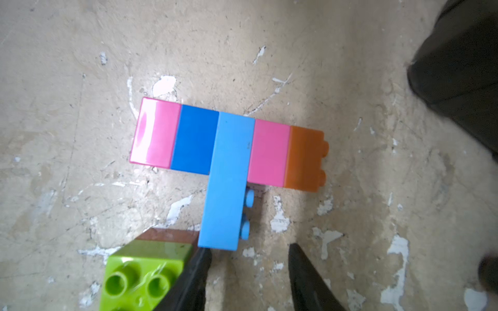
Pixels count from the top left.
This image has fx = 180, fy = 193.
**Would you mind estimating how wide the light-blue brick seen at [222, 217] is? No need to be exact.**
roughly 2 cm

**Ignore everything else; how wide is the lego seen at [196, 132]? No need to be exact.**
roughly 2 cm

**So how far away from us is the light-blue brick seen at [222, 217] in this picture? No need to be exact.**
roughly 9 cm

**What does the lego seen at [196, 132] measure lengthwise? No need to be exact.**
roughly 3 cm

